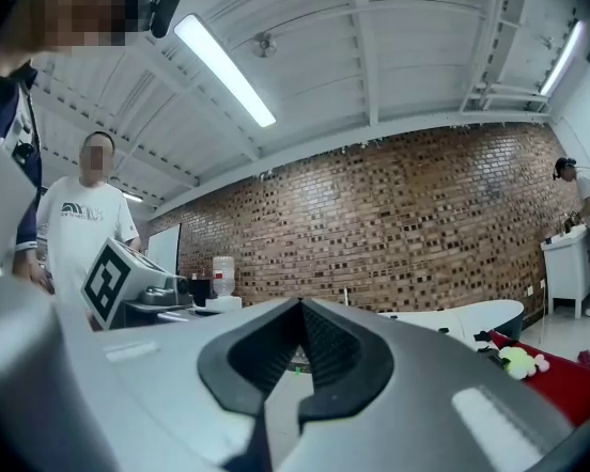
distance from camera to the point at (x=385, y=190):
1.4 metres
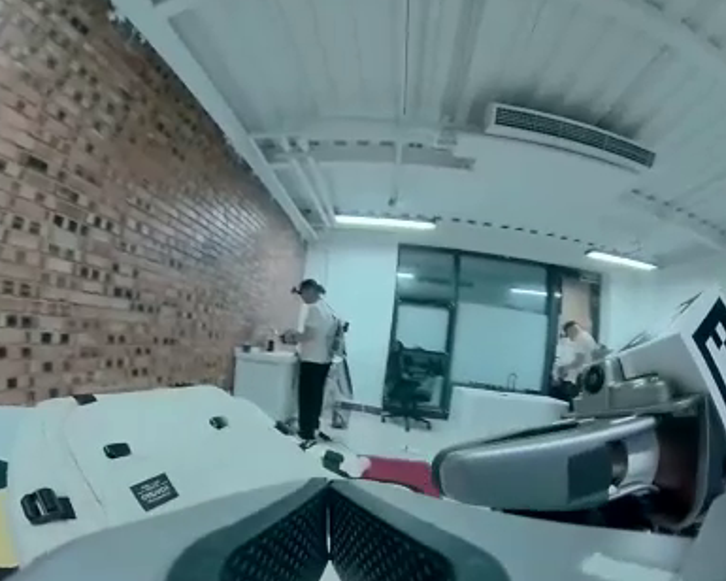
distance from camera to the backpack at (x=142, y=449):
0.2 metres
